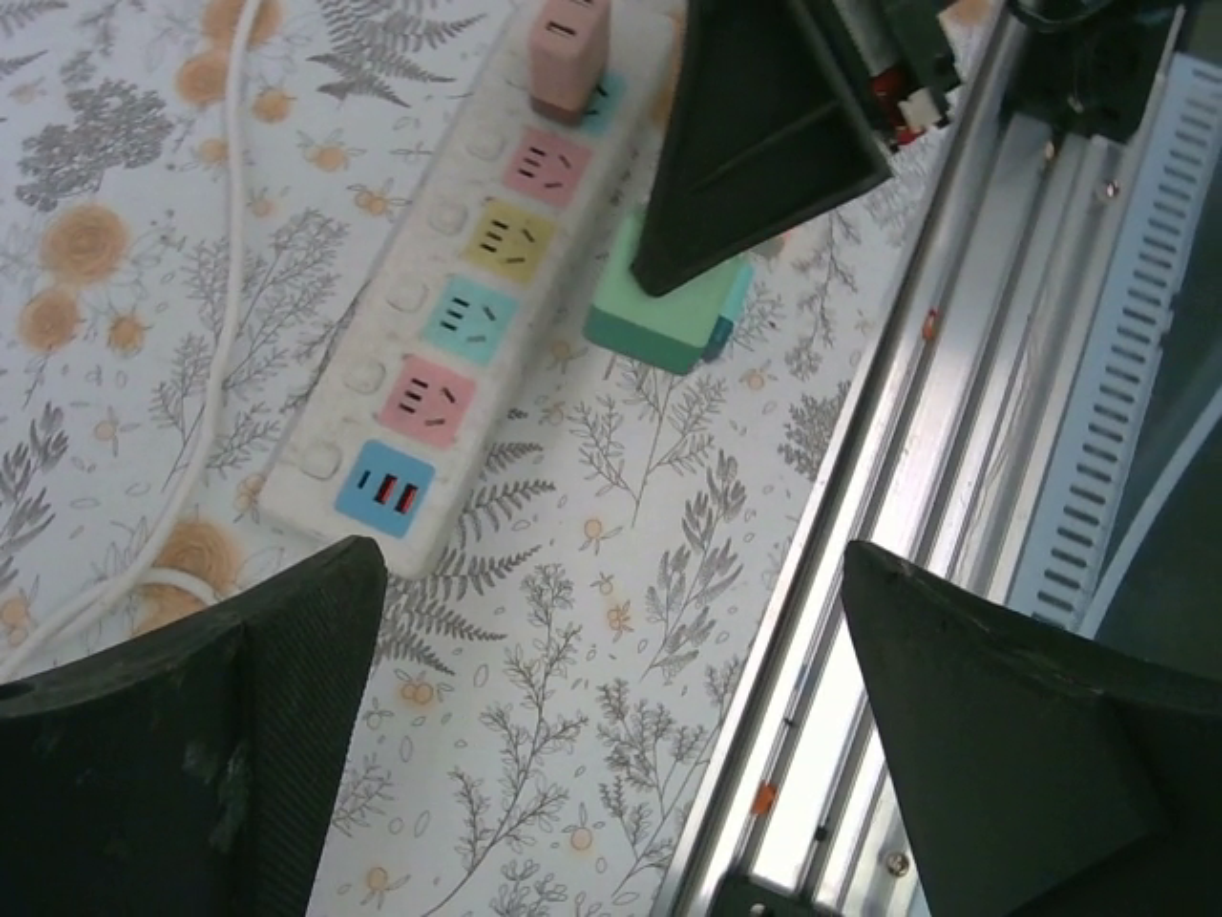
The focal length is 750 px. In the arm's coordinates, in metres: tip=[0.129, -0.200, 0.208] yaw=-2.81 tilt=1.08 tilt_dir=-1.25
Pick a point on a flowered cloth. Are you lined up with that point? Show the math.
Flowered cloth: at (631, 574)
Where the gripper would land, going straight down: (604, 592)
Offset right in the image ≈ 0.012 m
Offset up in the image ≈ 0.008 m
Image right, in the arm's axes = (cos(yaw), sin(yaw)) = (cos(-2.81), sin(-2.81)) = (-0.946, -0.326)
Image up, in the arm's axes = (-sin(yaw), cos(yaw)) = (0.326, -0.946)
Move = offset right × image right + offset up × image up = 0.012 × (-0.946, -0.326) + 0.008 × (0.326, -0.946) = (-0.009, -0.011) m
Goal = tip + move = (0.129, -0.200) + (-0.009, -0.011) = (0.120, -0.211) m
Length of the move = √((-0.009)² + (-0.011)²) = 0.014 m
Lined up (within 0.02 m)? 0.014 < 0.02, so yes
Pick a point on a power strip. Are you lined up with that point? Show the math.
Power strip: at (409, 285)
Where the gripper would land, going straight down: (604, 592)
Offset right in the image ≈ -0.089 m
Offset up in the image ≈ 0.135 m
Image right, in the arm's axes = (cos(yaw), sin(yaw)) = (cos(-2.81), sin(-2.81)) = (-0.946, -0.326)
Image up, in the arm's axes = (-sin(yaw), cos(yaw)) = (0.326, -0.946)
Move = offset right × image right + offset up × image up = -0.089 × (-0.946, -0.326) + 0.135 × (0.326, -0.946) = (0.128, -0.099) m
Goal = tip + move = (0.129, -0.200) + (0.128, -0.099) = (0.257, -0.299) m
Length of the move = √(0.128² + (-0.099)²) = 0.162 m
Lined up (within 0.02 m)? 0.162 ≥ 0.02, so no
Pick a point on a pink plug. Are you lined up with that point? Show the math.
Pink plug: at (569, 48)
Where the gripper would land, going straight down: (604, 592)
Offset right in the image ≈ -0.016 m
Offset up in the image ≈ 0.220 m
Image right, in the arm's axes = (cos(yaw), sin(yaw)) = (cos(-2.81), sin(-2.81)) = (-0.946, -0.326)
Image up, in the arm's axes = (-sin(yaw), cos(yaw)) = (0.326, -0.946)
Move = offset right × image right + offset up × image up = -0.016 × (-0.946, -0.326) + 0.220 × (0.326, -0.946) = (0.087, -0.203) m
Goal = tip + move = (0.129, -0.200) + (0.087, -0.203) = (0.216, -0.403) m
Length of the move = √(0.087² + (-0.203)²) = 0.221 m
Lined up (within 0.02 m)? 0.221 ≥ 0.02, so no
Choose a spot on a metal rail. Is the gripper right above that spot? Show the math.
Metal rail: at (917, 438)
Where the gripper would land, going straight down: (604, 592)
Offset right in the image ≈ 0.153 m
Offset up in the image ≈ 0.075 m
Image right, in the arm's axes = (cos(yaw), sin(yaw)) = (cos(-2.81), sin(-2.81)) = (-0.946, -0.326)
Image up, in the arm's axes = (-sin(yaw), cos(yaw)) = (0.326, -0.946)
Move = offset right × image right + offset up × image up = 0.153 × (-0.946, -0.326) + 0.075 × (0.326, -0.946) = (-0.120, -0.121) m
Goal = tip + move = (0.129, -0.200) + (-0.120, -0.121) = (0.009, -0.321) m
Length of the move = √((-0.120)² + (-0.121)²) = 0.170 m
Lined up (within 0.02 m)? 0.170 ≥ 0.02, so no
